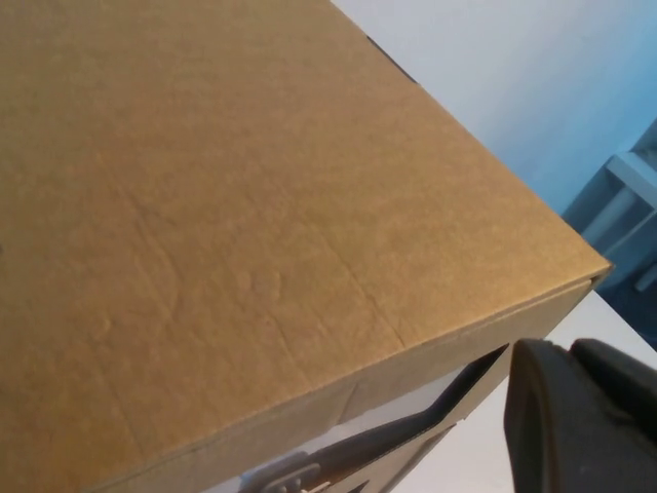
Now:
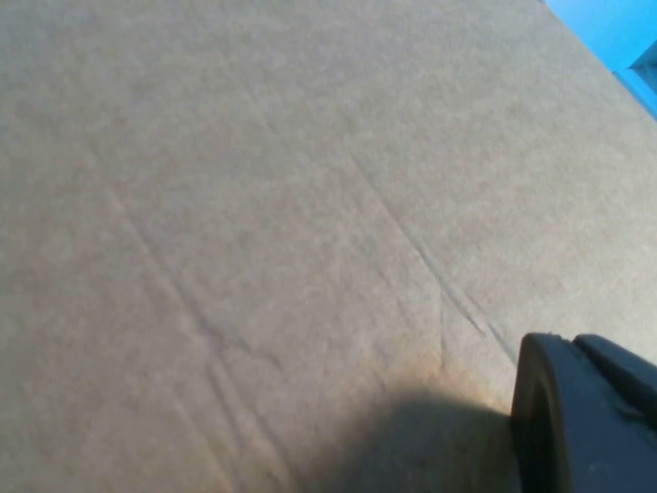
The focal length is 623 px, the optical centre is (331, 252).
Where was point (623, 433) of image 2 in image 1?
on the gripper
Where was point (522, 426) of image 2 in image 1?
on the gripper
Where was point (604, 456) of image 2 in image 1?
on the gripper
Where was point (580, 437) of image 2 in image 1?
on the gripper
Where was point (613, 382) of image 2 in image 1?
on the gripper
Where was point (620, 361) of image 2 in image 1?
on the gripper
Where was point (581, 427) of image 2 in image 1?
on the gripper
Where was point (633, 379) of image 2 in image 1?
on the gripper
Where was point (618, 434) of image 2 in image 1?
on the gripper
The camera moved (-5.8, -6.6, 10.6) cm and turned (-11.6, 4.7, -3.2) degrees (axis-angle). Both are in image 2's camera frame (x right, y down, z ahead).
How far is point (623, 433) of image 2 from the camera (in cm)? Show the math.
In image 1: it moves with the camera, so can't triangulate
Estimated depth: about 8.3 cm
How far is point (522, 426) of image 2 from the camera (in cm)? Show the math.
In image 1: it moves with the camera, so can't triangulate
Estimated depth: about 11.1 cm
